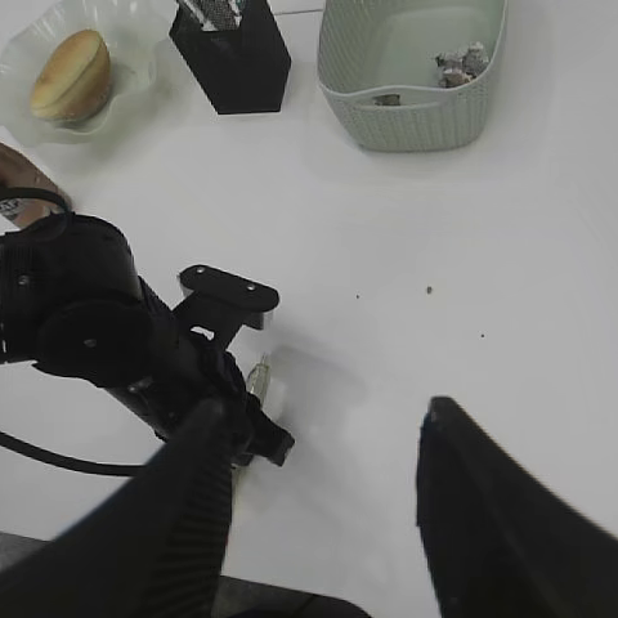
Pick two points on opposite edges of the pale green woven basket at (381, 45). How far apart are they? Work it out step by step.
Physical size ≈ 14.9 cm
Opposite edges: (318, 75), (496, 75)
Apparent size = 496 − 318 = 178 px
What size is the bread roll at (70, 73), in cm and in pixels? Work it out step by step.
Physical size ≈ 9.2 cm
Opposite edges: (70, 36), (70, 120)
Apparent size = 120 − 36 = 84 px
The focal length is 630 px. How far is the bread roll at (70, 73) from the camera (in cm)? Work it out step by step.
Depth = focal length × physical size / apparent size = 630 × 9.2 / 84 = 69.0 cm
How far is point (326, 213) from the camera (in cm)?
58.2
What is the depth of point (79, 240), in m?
0.31
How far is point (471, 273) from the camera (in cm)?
51.8
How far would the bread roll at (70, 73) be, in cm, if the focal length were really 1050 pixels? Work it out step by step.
Depth = focal length × physical size / apparent size = 1050 × 9.2 / 84 = 115.0 cm
